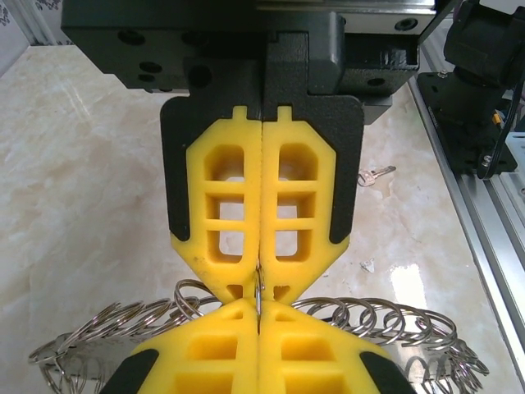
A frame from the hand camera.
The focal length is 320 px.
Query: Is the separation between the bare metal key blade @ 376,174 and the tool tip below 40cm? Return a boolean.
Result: True
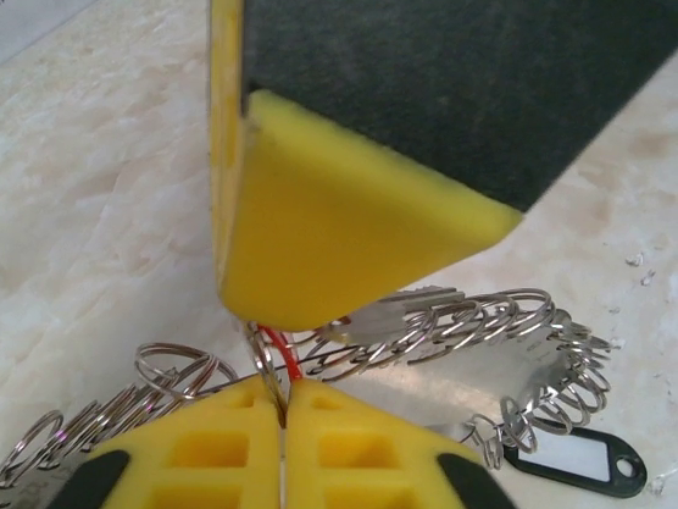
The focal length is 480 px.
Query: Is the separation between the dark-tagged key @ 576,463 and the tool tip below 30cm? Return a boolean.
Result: True
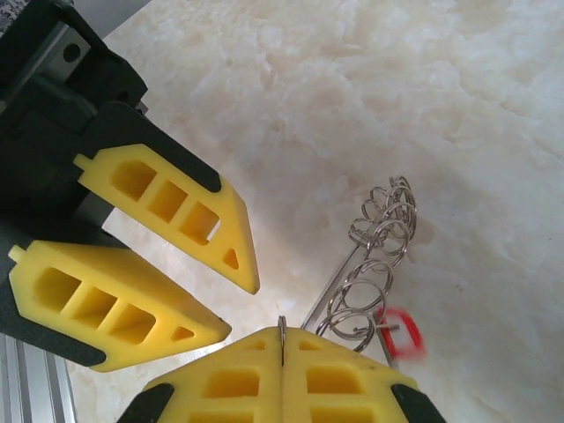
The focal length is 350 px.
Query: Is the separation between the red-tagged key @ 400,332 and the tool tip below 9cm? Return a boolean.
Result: False
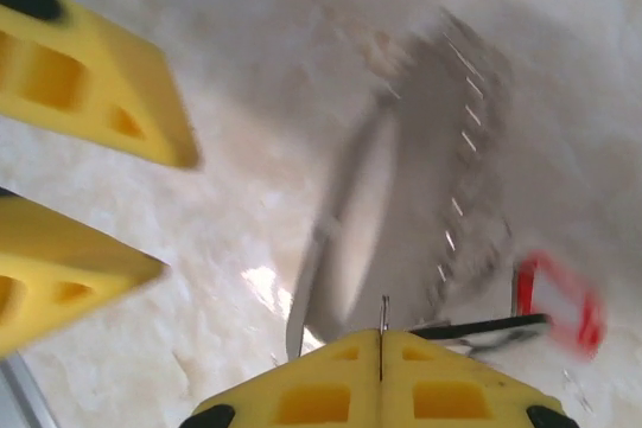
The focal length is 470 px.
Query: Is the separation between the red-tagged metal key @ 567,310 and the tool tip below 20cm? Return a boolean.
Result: True
